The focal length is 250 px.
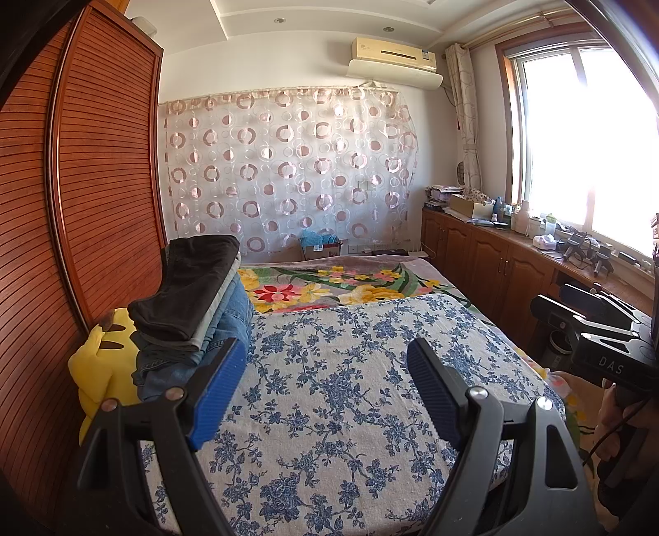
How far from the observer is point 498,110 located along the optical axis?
1415mm

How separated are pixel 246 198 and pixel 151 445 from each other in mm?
2029

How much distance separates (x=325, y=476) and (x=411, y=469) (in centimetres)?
10.7

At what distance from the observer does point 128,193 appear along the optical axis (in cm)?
79.1

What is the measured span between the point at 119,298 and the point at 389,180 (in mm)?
2151

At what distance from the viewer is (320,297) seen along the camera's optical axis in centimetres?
122.1

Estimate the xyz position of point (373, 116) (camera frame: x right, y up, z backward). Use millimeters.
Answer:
(398, 1376, -1878)

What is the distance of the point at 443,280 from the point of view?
53.77 inches

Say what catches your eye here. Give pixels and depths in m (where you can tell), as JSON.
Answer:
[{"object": "bed", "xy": [330, 412], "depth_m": 0.328}, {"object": "slatted wooden wardrobe", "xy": [103, 186]}, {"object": "yellow plush toy", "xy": [99, 367]}]

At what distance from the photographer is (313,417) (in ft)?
1.056

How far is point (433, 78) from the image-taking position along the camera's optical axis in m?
1.601

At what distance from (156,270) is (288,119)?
1.558 meters

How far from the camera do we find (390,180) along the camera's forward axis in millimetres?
2117

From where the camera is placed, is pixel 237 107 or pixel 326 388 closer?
pixel 326 388

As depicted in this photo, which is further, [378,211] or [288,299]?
[378,211]

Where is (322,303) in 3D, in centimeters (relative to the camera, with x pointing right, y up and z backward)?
(-2.4, -13.5, -116.7)

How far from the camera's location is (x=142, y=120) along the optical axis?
0.792 metres

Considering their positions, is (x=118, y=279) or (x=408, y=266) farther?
(x=408, y=266)
